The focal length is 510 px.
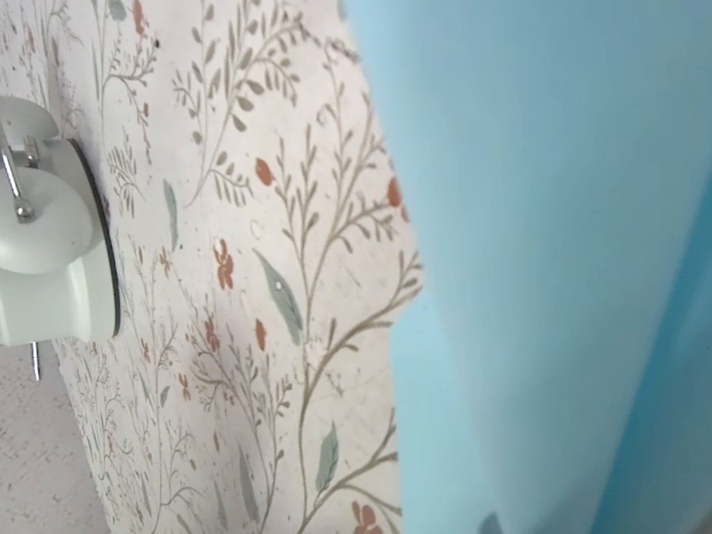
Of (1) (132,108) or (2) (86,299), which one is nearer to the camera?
(1) (132,108)

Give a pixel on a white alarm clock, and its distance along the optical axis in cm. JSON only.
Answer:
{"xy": [20, 217], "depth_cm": 29.0}

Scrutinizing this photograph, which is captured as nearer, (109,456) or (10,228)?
(10,228)

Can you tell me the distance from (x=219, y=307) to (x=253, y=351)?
26 millimetres

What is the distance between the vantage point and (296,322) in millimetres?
148

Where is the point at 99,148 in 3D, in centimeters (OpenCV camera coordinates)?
(-12.5, -5.5, 30.8)

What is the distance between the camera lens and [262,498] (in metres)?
0.196

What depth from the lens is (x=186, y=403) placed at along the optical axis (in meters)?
0.261

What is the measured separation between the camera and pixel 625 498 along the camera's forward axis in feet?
0.208

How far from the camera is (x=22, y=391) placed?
2.407ft

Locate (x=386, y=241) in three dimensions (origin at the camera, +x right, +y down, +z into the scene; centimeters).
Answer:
(0.7, -0.5, 10.7)

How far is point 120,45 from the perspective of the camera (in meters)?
0.241

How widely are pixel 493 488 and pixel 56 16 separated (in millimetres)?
343

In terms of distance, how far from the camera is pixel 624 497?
63 mm

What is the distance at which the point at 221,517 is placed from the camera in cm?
24.6

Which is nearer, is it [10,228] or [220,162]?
[220,162]

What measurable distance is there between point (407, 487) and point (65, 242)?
250 mm
